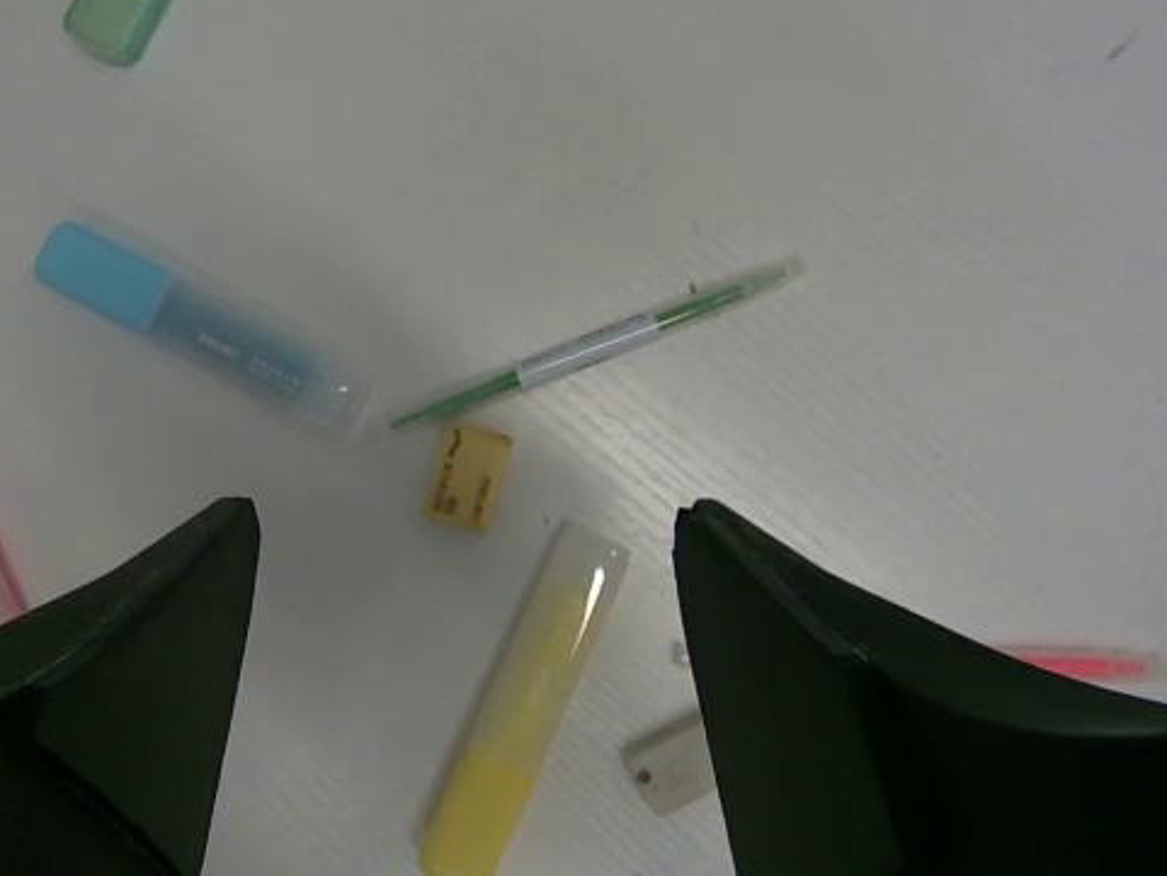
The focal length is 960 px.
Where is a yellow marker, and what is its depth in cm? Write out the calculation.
Pixel: (488, 794)
Endpoints: (488, 694), (557, 724)
Apparent size = √((557 - 488)² + (724 - 694)²) = 75 px
Physical size ≈ 2.4 cm
Depth = focal length × physical size / apparent size = 960 × 2.4 / 75 = 30.7 cm
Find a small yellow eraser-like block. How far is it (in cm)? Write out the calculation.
Pixel: (471, 469)
Endpoints: (456, 525), (480, 429)
Apparent size = √((480 - 456)² + (525 - 429)²) = 99 px
Physical size ≈ 3.1 cm
Depth = focal length × physical size / apparent size = 960 × 3.1 / 99 = 30.1 cm
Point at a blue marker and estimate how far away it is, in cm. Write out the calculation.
Pixel: (120, 285)
Endpoints: (44, 245), (363, 404)
Apparent size = √((363 - 44)² + (404 - 245)²) = 356 px
Physical size ≈ 11.7 cm
Depth = focal length × physical size / apparent size = 960 × 11.7 / 356 = 31.6 cm
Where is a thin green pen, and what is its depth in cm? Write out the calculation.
Pixel: (634, 333)
Endpoints: (390, 429), (803, 264)
Apparent size = √((803 - 390)² + (429 - 264)²) = 445 px
Physical size ≈ 14.7 cm
Depth = focal length × physical size / apparent size = 960 × 14.7 / 445 = 31.7 cm
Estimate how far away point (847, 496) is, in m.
0.308
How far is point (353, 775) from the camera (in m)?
0.310
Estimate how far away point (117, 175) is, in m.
0.330
